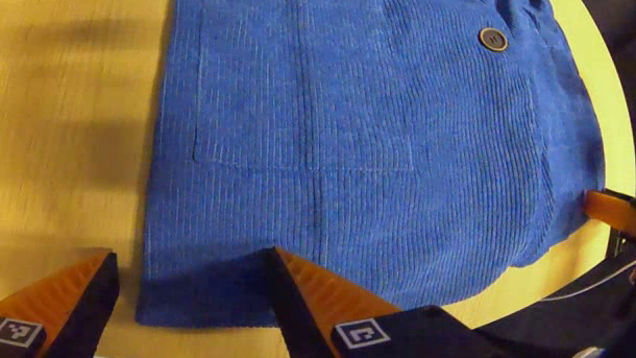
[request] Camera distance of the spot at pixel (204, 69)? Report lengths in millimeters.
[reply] The spot at pixel (204, 69) sits about 146 millimeters away.
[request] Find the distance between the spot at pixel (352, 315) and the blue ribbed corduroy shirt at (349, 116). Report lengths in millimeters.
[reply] About 105 millimeters.
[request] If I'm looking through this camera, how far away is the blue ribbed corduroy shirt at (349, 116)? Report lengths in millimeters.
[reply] Estimated at 163 millimeters.
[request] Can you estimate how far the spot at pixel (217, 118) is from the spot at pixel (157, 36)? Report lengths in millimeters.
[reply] approx 64 millimeters
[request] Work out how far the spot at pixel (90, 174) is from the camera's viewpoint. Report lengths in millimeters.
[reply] Depth: 126 millimeters.
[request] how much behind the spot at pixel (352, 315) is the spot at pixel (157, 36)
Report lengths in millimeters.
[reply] Something like 48 millimeters.
